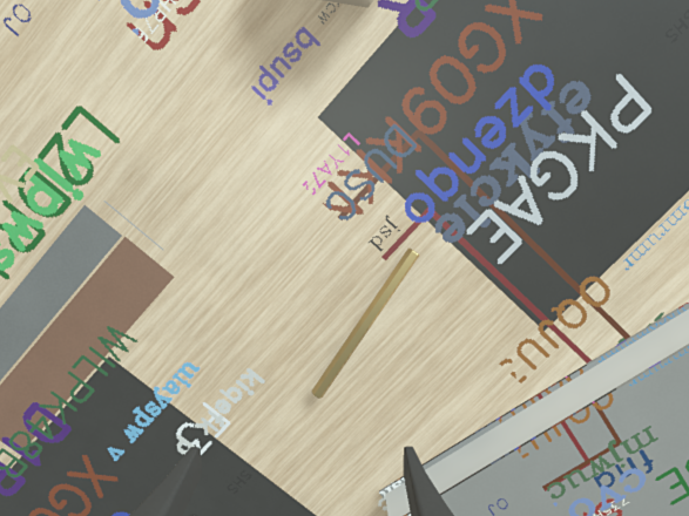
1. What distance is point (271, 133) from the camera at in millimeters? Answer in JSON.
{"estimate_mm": 157}
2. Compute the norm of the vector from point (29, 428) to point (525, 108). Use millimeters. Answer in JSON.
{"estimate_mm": 206}
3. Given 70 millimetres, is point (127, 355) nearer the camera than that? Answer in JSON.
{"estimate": false}
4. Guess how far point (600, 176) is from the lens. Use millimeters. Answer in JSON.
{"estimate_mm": 161}
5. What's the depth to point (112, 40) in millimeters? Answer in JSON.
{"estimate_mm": 152}
